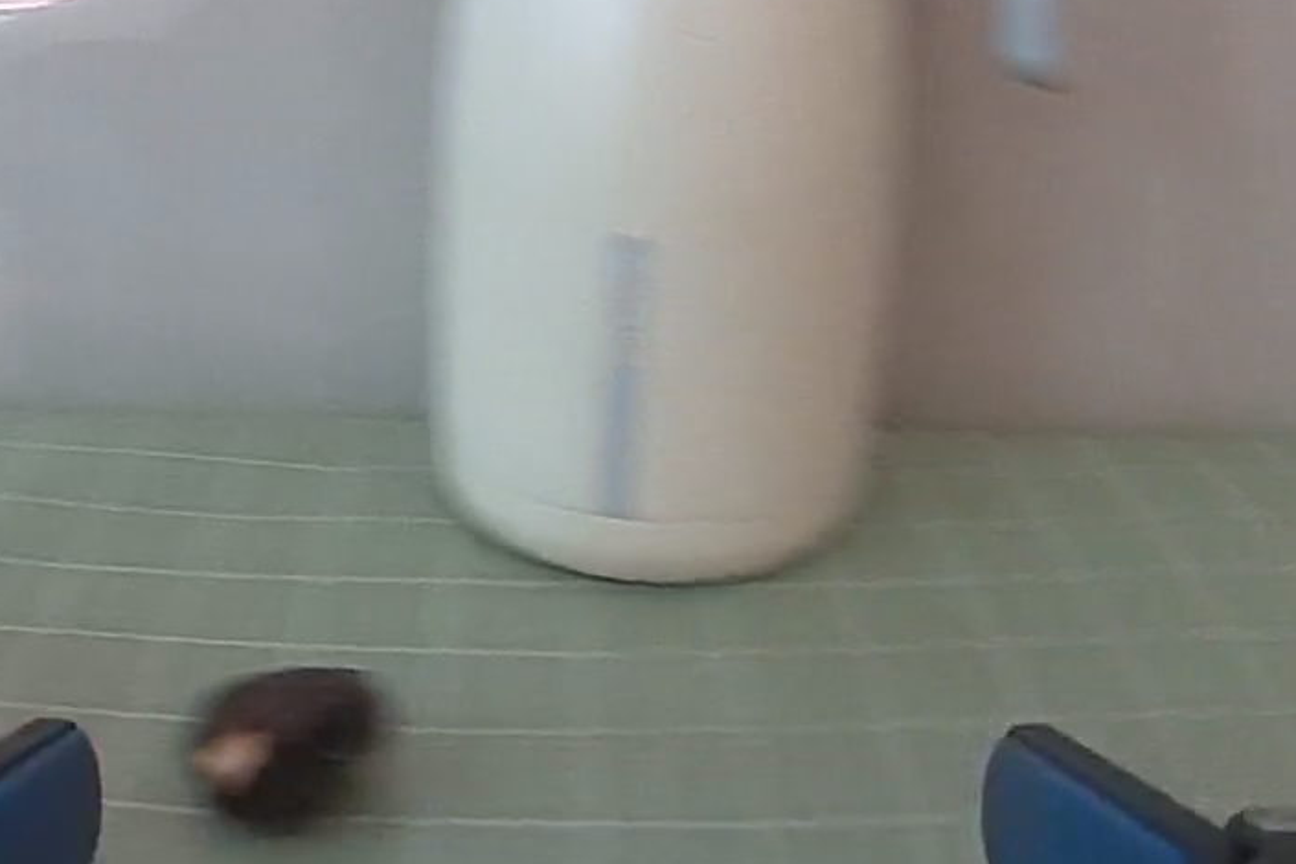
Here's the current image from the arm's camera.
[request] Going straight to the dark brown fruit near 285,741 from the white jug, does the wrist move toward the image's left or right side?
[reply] left
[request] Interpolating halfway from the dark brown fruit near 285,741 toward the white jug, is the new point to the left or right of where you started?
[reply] right
